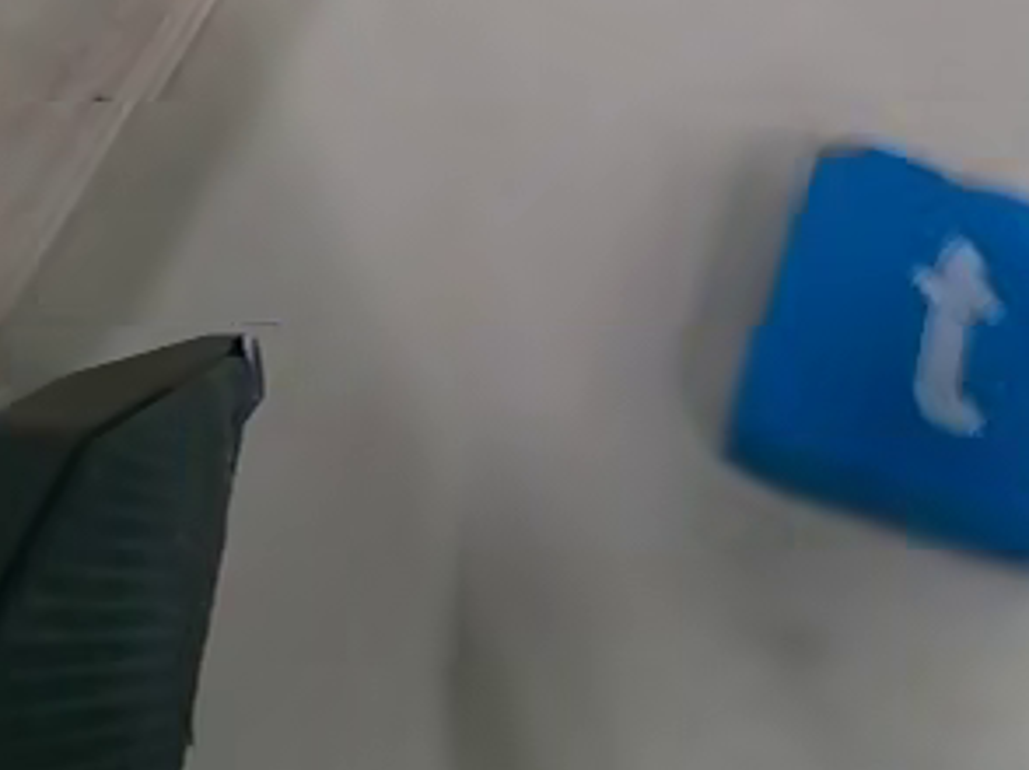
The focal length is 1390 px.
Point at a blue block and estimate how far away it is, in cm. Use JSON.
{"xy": [936, 372], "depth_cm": 12.9}
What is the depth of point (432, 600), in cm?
12.9
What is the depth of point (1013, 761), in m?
0.13
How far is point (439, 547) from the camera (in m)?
0.13
